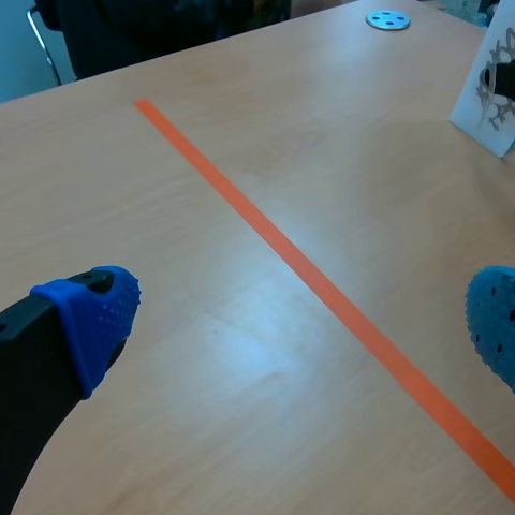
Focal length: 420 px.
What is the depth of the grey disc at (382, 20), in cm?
74.5
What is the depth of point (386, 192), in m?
0.452
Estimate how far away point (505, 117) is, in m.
0.477
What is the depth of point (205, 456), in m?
0.281
